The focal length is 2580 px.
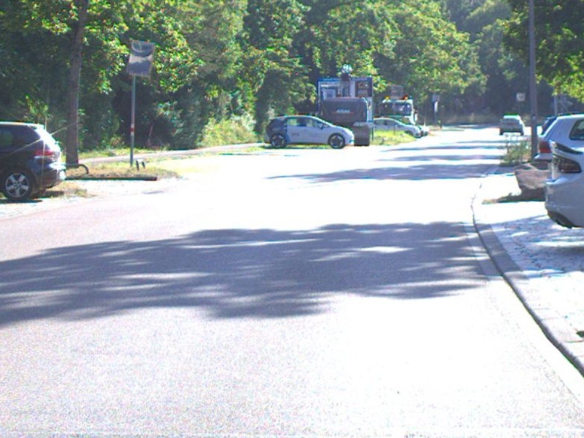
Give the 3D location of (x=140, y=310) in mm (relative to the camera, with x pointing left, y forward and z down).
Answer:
(1193, 20316, 719)

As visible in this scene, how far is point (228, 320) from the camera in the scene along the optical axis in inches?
772

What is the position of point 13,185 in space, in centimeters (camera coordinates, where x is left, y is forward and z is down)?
(526, 4864, -64)

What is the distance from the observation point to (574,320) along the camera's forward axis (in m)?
19.6

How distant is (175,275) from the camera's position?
25.1 meters

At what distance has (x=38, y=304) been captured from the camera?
2116cm

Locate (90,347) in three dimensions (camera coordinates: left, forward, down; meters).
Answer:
(1.36, 17.48, 0.86)

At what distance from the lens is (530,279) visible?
957 inches

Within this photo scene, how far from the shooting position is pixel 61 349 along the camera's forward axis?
17.3 meters

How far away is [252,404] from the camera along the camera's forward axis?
46.7 feet

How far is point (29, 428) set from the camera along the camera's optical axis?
13080mm

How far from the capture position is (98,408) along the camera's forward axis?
13937 mm
